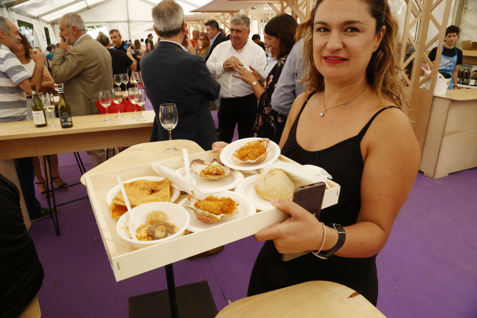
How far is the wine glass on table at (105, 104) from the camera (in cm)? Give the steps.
Opposite edges: (104, 90), (107, 122)
Physical span parallel to the image plane ≈ 29.8 cm
Apparent span = √((107 - 104)² + (122 - 90)²) = 32 px
Focal length ≈ 290 px
Depth = focal length × physical span / apparent span = 290 × 29.8 / 32 = 270.1 cm
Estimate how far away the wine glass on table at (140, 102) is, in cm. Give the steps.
Opposite edges: (139, 89), (140, 121)
Physical span parallel to the image plane ≈ 30.6 cm
Apparent span = √((140 - 139)² + (121 - 89)²) = 32 px
Depth = focal length × physical span / apparent span = 290 × 30.6 / 32 = 277.3 cm
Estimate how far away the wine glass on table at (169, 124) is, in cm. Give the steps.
Opposite edges: (168, 103), (168, 153)
Physical span parallel to the image plane ≈ 32.3 cm
Apparent span = 153 - 103 = 50 px
Depth = focal length × physical span / apparent span = 290 × 32.3 / 50 = 187.3 cm
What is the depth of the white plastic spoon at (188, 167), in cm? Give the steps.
Opposite edges: (183, 148), (193, 185)
Physical span parallel to the image plane ≈ 14.5 cm
Apparent span = √((193 - 183)² + (185 - 148)²) = 38 px
Depth = focal length × physical span / apparent span = 290 × 14.5 / 38 = 110.7 cm
